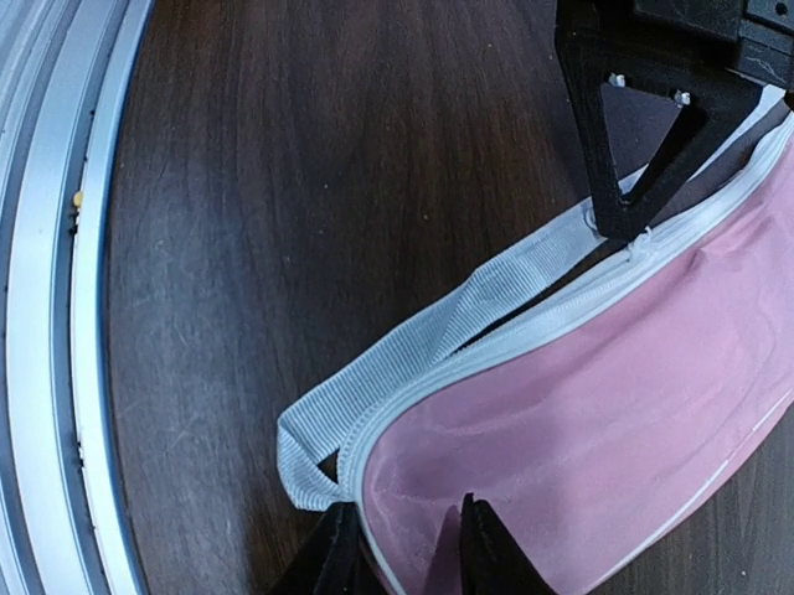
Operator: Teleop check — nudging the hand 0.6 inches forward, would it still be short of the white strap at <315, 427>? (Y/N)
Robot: Y
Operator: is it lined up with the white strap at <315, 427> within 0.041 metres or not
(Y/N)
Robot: Y
